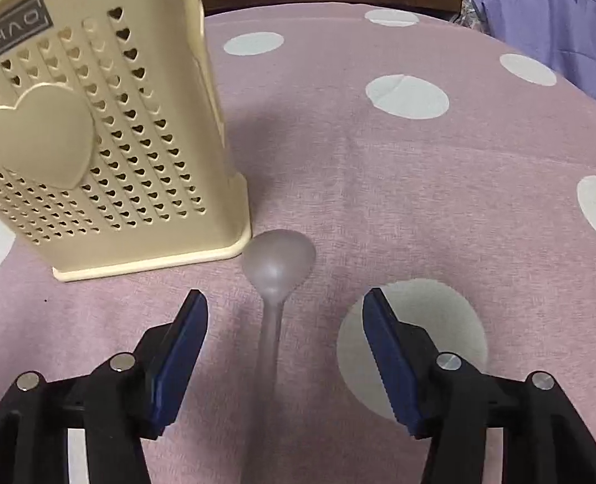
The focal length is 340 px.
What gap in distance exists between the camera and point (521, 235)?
0.167 metres

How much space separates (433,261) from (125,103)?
15.5cm

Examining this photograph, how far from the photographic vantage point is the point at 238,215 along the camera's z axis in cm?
17.1

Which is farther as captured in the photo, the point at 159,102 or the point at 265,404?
the point at 265,404

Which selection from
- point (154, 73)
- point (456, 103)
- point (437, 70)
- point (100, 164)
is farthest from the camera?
point (437, 70)

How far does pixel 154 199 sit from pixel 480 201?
7.00 inches

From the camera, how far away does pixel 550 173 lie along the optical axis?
0.624 ft

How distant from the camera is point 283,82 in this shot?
0.277 metres

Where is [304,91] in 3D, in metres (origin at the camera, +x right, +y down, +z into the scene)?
(0.006, -0.125, 0.265)

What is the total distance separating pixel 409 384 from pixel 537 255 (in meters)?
0.138

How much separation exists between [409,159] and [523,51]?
1.586ft

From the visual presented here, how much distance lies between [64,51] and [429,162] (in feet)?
0.672

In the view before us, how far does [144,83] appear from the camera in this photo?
3.59 inches

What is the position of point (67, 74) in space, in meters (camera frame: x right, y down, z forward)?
(-0.073, -0.051, 0.080)

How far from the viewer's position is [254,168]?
21.5 cm

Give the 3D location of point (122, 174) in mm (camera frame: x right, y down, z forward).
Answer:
(-72, -27, 125)

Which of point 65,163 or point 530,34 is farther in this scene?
point 530,34

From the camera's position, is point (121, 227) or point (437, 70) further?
point (437, 70)

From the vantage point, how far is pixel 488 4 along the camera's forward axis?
1.397ft

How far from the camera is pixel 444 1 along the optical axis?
0.462 m

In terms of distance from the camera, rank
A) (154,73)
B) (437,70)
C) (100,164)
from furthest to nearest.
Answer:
(437,70) → (100,164) → (154,73)

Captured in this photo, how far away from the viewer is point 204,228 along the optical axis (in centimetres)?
16.0

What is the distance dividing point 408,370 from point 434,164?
0.160 m
